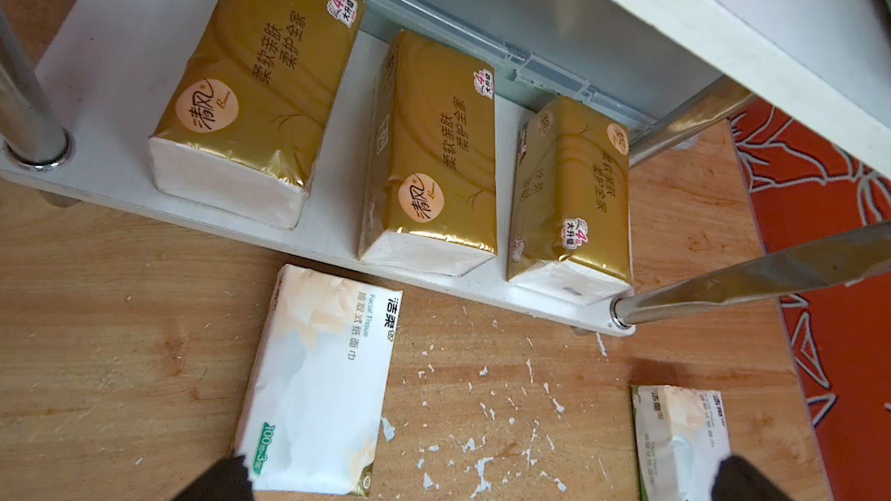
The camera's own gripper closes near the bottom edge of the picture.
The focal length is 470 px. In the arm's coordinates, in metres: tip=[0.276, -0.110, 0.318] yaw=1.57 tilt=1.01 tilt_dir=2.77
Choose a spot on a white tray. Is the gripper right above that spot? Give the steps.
White tray: at (123, 44)
Where the gripper would land: (277, 457)
Offset right in the image ≈ -0.141 m
Offset up in the image ≈ 0.236 m
Image right, in the arm's axes = (cos(yaw), sin(yaw)) = (cos(1.57), sin(1.57)) = (0.001, 1.000)
Image up, in the arm's axes = (-sin(yaw), cos(yaw)) = (-1.000, 0.001)
Move = offset right * image right + offset up * image up = -0.141 * (0.001, 1.000) + 0.236 * (-1.000, 0.001) = (-0.236, -0.141) m
New position = tip + move = (0.276, -0.110) + (-0.236, -0.141) = (0.040, -0.251) m
Distance to move = sqrt((-0.236)^2 + (-0.141)^2) = 0.275 m
Lined up (within 0.02 m)? 0.275 >= 0.02, so no
